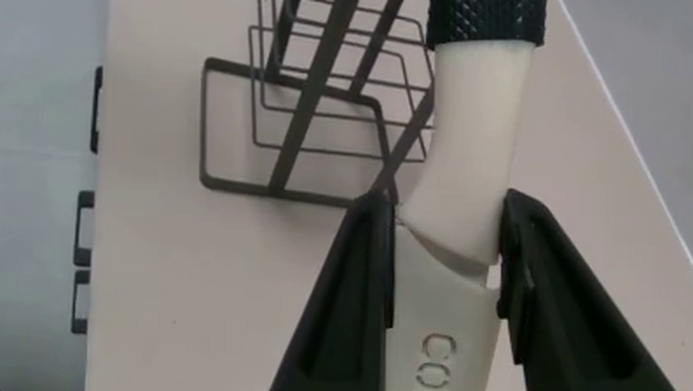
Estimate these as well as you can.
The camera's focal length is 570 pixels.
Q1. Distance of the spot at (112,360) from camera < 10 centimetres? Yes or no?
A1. no

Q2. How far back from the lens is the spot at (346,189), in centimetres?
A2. approximately 41 centimetres

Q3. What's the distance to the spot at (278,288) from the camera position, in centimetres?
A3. approximately 35 centimetres

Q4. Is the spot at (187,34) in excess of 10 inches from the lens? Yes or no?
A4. yes

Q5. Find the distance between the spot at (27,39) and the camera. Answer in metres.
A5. approximately 1.41 metres

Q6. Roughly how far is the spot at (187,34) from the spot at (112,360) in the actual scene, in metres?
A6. approximately 0.25 metres

